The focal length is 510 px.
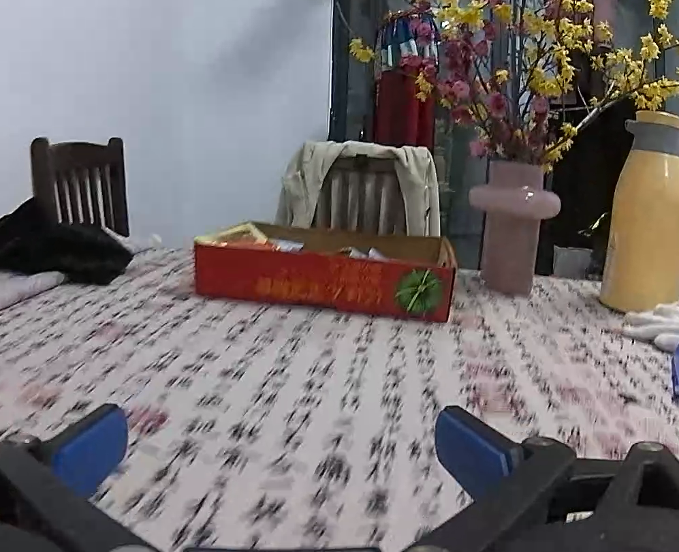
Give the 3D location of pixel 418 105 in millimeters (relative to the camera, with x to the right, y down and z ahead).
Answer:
(274, -572, 1632)

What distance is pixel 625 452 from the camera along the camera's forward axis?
31.8 cm

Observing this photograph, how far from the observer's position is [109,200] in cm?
136.1

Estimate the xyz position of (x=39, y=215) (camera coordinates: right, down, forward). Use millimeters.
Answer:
(-472, -100, 702)

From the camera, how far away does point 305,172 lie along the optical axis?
1.59m

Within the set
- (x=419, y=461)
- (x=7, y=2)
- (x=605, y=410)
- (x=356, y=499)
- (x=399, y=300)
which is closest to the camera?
(x=356, y=499)

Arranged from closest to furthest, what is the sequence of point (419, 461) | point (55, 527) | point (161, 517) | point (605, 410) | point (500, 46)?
point (55, 527), point (161, 517), point (419, 461), point (605, 410), point (500, 46)

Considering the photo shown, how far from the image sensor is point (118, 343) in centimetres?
46.0

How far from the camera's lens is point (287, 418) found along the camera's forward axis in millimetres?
355

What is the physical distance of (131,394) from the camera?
0.36 meters

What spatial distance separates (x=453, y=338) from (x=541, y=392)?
140 mm

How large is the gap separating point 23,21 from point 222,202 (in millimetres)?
1259

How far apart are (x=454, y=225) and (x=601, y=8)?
1.60 meters

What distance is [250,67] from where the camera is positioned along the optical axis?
6.625 ft

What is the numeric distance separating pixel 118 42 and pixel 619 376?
155.0 centimetres

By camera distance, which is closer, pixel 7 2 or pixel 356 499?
pixel 356 499

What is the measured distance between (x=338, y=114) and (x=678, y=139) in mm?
1670

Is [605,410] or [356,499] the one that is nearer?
[356,499]

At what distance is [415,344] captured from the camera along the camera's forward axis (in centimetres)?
52.3

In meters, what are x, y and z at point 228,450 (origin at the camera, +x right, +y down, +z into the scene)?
(-0.070, 0.112, 0.306)

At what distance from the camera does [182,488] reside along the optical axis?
0.859ft

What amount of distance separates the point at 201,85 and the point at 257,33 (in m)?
0.34

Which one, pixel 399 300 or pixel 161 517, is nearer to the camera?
pixel 161 517
